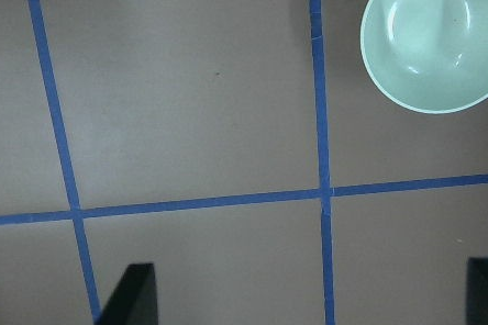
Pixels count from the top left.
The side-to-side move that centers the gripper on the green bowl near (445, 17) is 144 mm right.
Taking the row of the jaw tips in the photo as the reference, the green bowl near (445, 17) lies above it.
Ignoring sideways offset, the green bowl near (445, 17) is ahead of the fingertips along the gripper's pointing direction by 309 mm.
